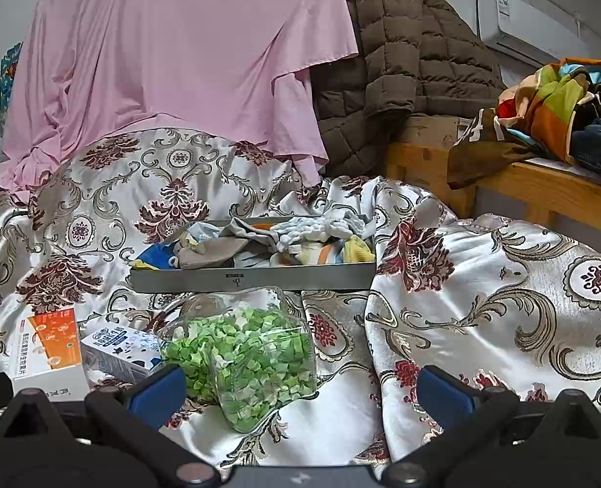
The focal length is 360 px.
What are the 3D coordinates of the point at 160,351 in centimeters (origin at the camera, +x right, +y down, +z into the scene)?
(-13.7, 10.2, 32.3)

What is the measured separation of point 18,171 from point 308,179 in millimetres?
826

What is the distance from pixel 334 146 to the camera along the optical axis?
0.933 metres

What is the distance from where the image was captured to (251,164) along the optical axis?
0.842 m

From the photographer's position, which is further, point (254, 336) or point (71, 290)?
point (71, 290)

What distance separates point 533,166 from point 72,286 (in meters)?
0.728

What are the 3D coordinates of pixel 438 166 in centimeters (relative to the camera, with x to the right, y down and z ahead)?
(27.8, -16.1, 68.5)

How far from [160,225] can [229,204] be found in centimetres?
15.5

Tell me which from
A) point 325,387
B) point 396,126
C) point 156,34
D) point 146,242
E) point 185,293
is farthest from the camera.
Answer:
point 156,34

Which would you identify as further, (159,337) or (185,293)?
(185,293)

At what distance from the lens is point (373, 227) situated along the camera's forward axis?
572 millimetres

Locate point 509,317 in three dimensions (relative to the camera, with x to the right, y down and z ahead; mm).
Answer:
(209, 69, 312)

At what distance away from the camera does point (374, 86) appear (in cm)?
79.7

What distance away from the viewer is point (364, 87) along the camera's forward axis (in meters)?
0.902

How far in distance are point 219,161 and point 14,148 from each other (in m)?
0.868

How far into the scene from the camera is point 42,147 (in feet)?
3.074

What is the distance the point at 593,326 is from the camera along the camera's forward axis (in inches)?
9.01

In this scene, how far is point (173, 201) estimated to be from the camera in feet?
2.452

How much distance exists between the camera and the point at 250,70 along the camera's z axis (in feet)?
3.807

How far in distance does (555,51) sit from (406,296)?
1.887m

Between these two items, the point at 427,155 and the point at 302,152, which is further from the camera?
the point at 302,152

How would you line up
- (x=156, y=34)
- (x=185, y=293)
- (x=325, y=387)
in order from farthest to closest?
(x=156, y=34) → (x=185, y=293) → (x=325, y=387)

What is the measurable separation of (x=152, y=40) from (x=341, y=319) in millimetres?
1160
